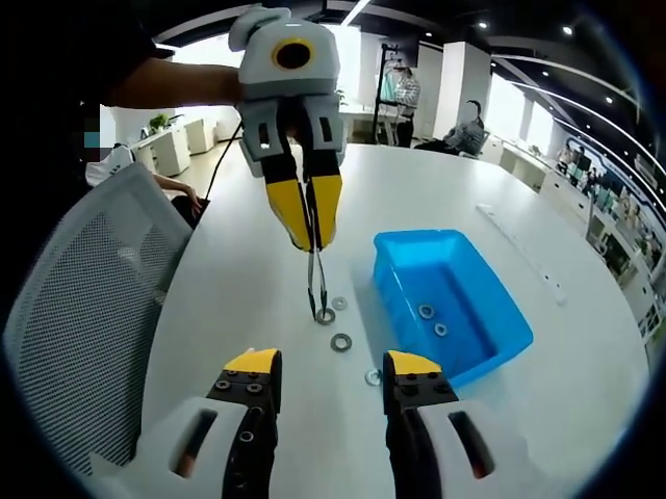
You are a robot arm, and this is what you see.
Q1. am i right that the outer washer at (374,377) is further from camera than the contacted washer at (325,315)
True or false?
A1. False

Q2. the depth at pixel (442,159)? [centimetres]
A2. ~70.0cm

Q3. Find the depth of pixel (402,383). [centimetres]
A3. ~7.4cm

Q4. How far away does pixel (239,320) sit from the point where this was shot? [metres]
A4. ~0.200m

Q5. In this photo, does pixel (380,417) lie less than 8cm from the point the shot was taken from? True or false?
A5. False

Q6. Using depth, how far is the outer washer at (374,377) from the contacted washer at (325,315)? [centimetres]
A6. ~7.7cm

